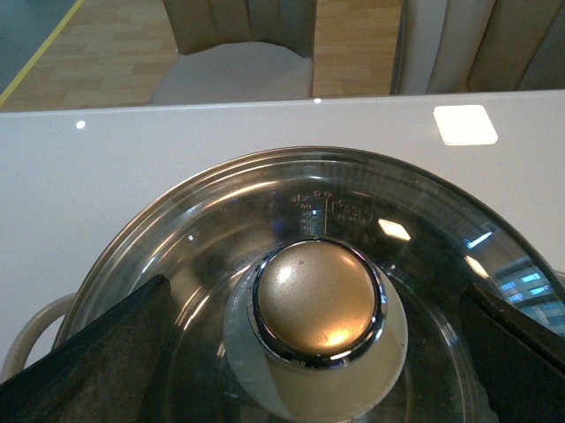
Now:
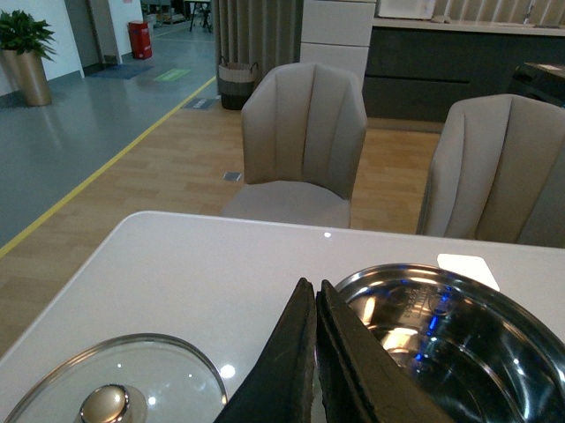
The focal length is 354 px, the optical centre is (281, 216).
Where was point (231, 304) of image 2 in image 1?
[91, 241]
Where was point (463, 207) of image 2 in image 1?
[452, 46]
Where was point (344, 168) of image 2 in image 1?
[299, 14]
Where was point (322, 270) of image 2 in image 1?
hidden
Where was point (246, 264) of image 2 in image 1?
[121, 176]
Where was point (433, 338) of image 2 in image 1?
hidden
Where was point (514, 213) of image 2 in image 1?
[520, 45]
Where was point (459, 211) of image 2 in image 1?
[446, 53]
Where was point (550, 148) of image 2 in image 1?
out of view
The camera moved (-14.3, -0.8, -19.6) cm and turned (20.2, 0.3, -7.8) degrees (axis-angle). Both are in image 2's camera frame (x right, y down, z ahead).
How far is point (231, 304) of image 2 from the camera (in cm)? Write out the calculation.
In image 1: (91, 241)
Lens distortion: small
Without the rotation = (91, 241) rotated by (-20.2, -0.3, 7.8) degrees = (63, 345)
Disparity in x = 63 - 231 = -168 px
Pixels from centre = 63 - 281 = -218 px
Depth = (focal length * move right - pixels from centre * move ahead) / disparity = (354 * (-14.3) - (-218) * (-19.6)) / (-168) = (-5062.2 - 4272.8) / (-168) = -9335 / (-168) = 55.6 cm
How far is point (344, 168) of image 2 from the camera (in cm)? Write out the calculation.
In image 1: (299, 14)
Lens distortion: small
Without the rotation = (299, 14) rotated by (-20.2, -0.3, 7.8) degrees = (311, 160)
Disparity in x = 311 - 344 = -33 px
Pixels from centre = 311 - 281 = 30 px
Depth = (focal length * move right - pixels from centre * move ahead) / disparity = (354 * (-14.3) - 30 * (-19.6)) / (-33) = (-5062.2 - (-588)) / (-33) = -4474.2 / (-33) = 135.6 cm
